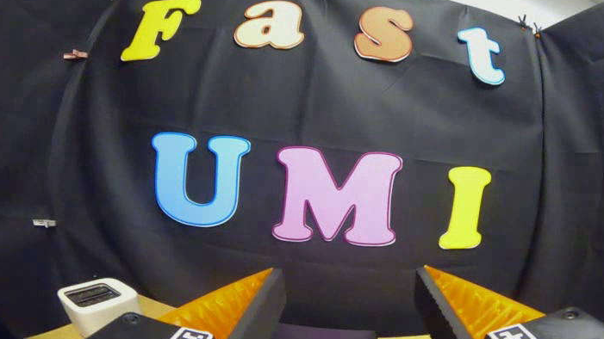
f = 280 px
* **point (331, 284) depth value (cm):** 80.6
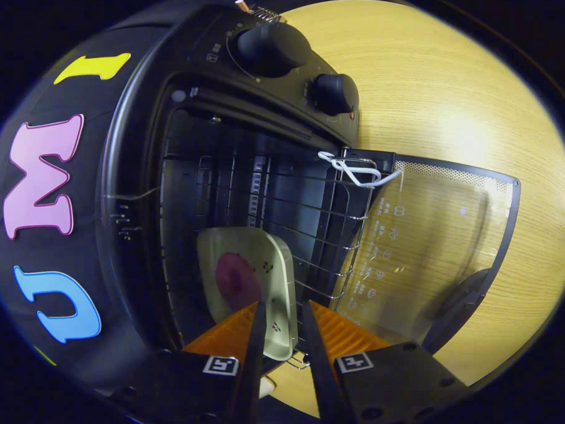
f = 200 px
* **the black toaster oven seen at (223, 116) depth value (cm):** 8.3
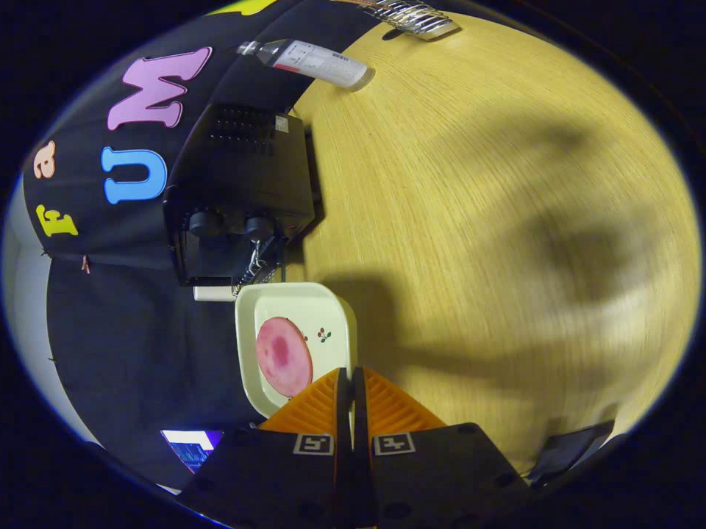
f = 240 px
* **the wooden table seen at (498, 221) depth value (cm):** 13.6
